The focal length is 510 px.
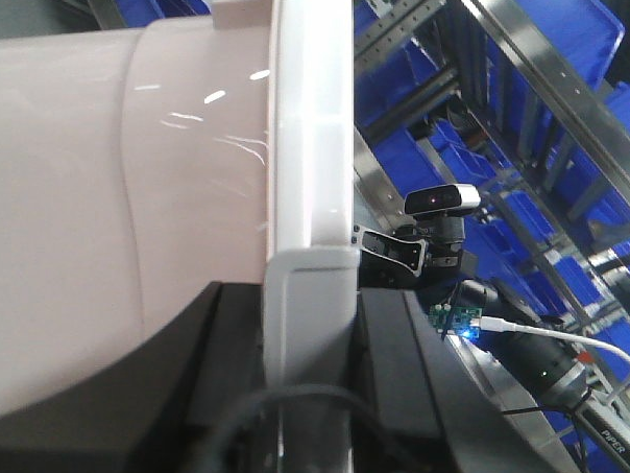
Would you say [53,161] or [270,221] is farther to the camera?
[53,161]

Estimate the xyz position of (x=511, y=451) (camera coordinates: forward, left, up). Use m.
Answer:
(0.066, -0.024, -0.026)

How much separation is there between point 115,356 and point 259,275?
0.157 ft

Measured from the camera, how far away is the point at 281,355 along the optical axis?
93 millimetres

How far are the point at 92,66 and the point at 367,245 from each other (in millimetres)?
313

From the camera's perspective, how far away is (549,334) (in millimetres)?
469

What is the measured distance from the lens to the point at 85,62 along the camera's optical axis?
5.79 inches

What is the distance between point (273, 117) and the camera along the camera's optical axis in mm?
100

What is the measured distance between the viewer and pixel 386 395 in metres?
0.08

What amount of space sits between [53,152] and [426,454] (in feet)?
0.41

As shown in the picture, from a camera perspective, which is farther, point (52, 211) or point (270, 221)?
point (52, 211)

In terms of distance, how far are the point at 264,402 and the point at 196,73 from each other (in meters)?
0.09

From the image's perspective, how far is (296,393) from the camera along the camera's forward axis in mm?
97

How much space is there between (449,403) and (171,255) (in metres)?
0.09

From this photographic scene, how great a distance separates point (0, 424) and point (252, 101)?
0.09 m

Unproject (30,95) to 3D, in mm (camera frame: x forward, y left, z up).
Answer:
(144, 81, 40)

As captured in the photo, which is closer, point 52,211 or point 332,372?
point 332,372

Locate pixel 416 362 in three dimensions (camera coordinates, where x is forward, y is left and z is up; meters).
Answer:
(0.083, -0.016, -0.020)

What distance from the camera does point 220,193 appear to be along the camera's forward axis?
5.18 inches

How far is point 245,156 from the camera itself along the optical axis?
0.426ft

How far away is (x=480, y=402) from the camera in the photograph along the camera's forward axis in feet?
0.25
